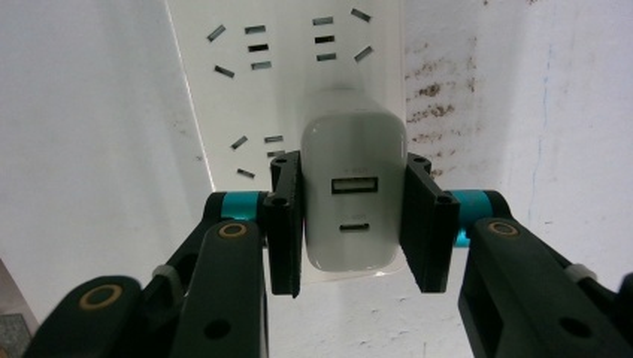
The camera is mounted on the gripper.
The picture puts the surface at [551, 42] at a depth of 155 millimetres.
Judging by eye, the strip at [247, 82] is 126 millimetres from the camera.
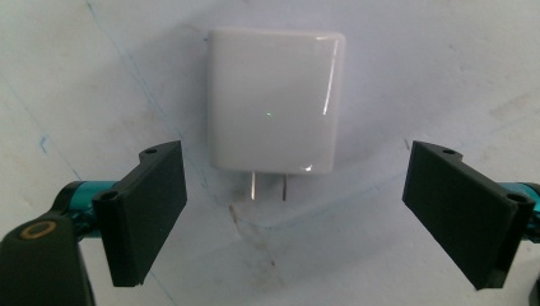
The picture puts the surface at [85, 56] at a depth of 117 millimetres.
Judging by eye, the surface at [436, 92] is 116 millimetres from the camera.
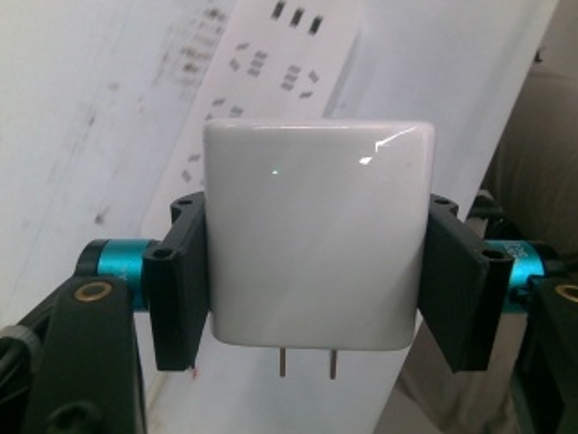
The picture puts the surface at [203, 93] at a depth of 270 millimetres.
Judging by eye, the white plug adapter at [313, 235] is 91 millimetres from the camera.
